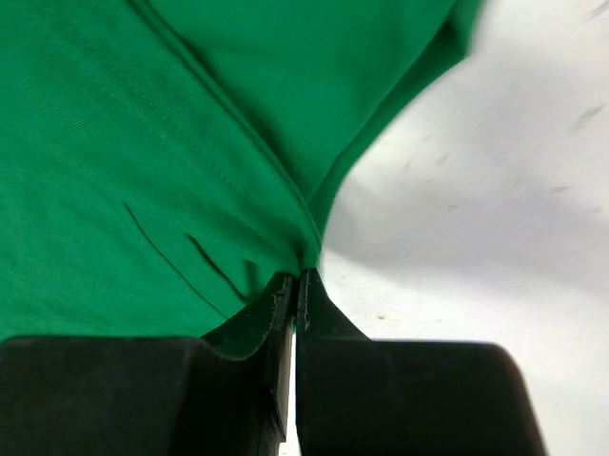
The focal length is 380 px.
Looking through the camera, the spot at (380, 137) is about 14 cm away.
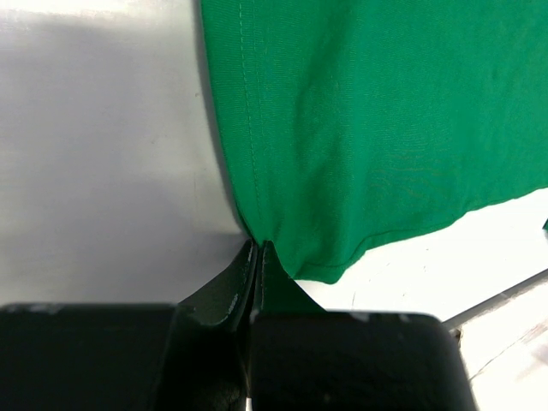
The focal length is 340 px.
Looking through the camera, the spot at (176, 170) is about 12 cm away.
